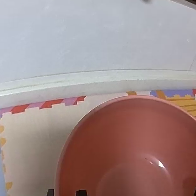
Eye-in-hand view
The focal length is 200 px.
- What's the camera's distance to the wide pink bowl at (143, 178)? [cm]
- 15 centimeters
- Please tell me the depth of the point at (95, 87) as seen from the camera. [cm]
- 41 centimeters
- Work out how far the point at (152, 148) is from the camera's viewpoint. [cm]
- 16 centimeters
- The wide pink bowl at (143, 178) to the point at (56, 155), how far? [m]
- 0.18 meters
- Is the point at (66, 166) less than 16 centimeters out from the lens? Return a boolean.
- true
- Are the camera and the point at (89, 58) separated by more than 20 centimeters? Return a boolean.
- true
